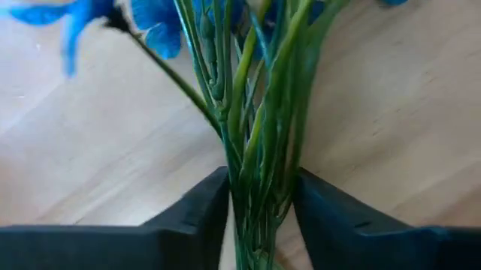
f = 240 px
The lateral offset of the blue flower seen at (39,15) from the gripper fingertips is one hundred six millimetres left.
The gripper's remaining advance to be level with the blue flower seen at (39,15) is thirty millimetres.
